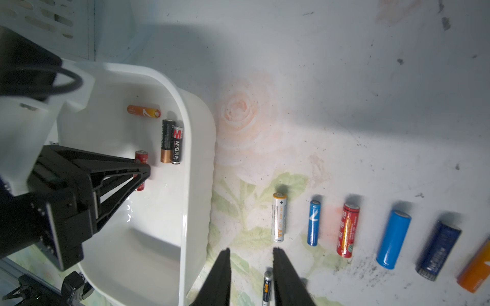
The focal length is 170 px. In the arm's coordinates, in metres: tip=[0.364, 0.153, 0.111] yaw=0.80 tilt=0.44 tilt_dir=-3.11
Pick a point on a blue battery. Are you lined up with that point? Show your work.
Blue battery: at (397, 227)
Where the gripper would land: (247, 255)
Error right in the picture ≈ 0.106 m
Error up in the picture ≈ -0.013 m, after correcting for the viewing angle (in raw pixels, the point is above the landing spot)
Picture right, in the arm's axes = (cos(yaw), sin(yaw)) = (cos(0.80), sin(0.80)) = (0.697, 0.717)
Picture up, in the arm's axes = (-sin(yaw), cos(yaw)) = (-0.717, 0.697)
Move = error right × picture right + error up × picture up = 0.106 × (0.697, 0.717) + (-0.013) × (-0.717, 0.697) = (0.083, 0.067) m
Target = tip + move = (0.364, 0.153) + (0.083, 0.067) = (0.447, 0.220) m
Distance to move = √(0.083² + 0.067²) = 0.107 m
Lined up (within 0.02 m)? 0.107 ≥ 0.02, so no
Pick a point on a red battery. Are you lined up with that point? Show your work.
Red battery: at (351, 208)
Where the gripper would land: (247, 255)
Error right in the picture ≈ 0.069 m
Error up in the picture ≈ -0.002 m
Picture right, in the arm's axes = (cos(yaw), sin(yaw)) = (cos(0.80), sin(0.80)) = (0.697, 0.717)
Picture up, in the arm's axes = (-sin(yaw), cos(yaw)) = (-0.717, 0.697)
Move = error right × picture right + error up × picture up = 0.069 × (0.697, 0.717) + (-0.002) × (-0.717, 0.697) = (0.050, 0.048) m
Target = tip + move = (0.364, 0.153) + (0.050, 0.048) = (0.414, 0.201) m
Distance to move = √(0.050² + 0.048²) = 0.069 m
Lined up (within 0.02 m)? 0.069 ≥ 0.02, so no
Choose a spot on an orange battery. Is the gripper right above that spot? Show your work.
Orange battery: at (140, 111)
Where the gripper would land: (247, 255)
Error right in the picture ≈ -0.168 m
Error up in the picture ≈ 0.082 m
Picture right, in the arm's axes = (cos(yaw), sin(yaw)) = (cos(0.80), sin(0.80)) = (0.697, 0.717)
Picture up, in the arm's axes = (-sin(yaw), cos(yaw)) = (-0.717, 0.697)
Move = error right × picture right + error up × picture up = -0.168 × (0.697, 0.717) + 0.082 × (-0.717, 0.697) = (-0.176, -0.063) m
Target = tip + move = (0.364, 0.153) + (-0.176, -0.063) = (0.188, 0.090) m
Distance to move = √((-0.176)² + (-0.063)²) = 0.187 m
Lined up (within 0.02 m)? 0.187 ≥ 0.02, so no
